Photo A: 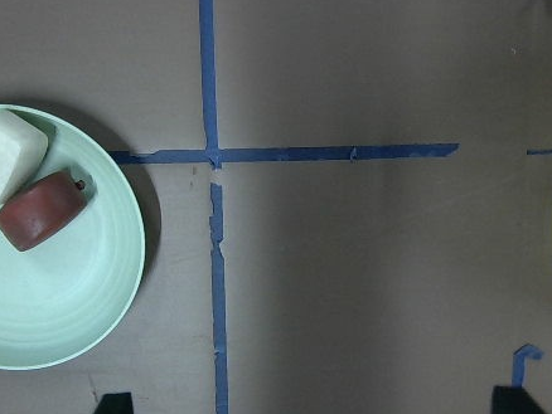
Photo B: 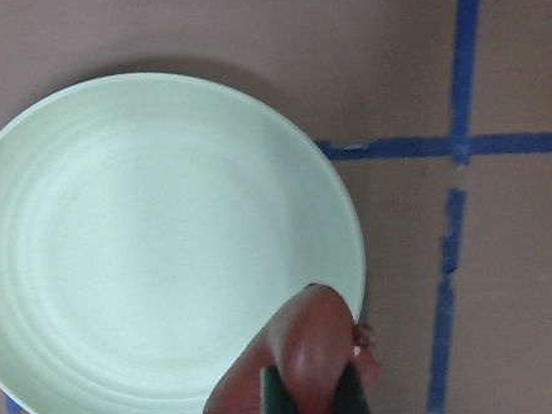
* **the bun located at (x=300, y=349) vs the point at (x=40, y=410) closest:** the bun located at (x=300, y=349)
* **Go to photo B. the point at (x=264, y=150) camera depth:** 27 cm
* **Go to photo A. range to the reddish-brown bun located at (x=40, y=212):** 40 cm
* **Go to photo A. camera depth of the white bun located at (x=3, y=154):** 39 cm
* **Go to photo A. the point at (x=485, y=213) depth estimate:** 45 cm
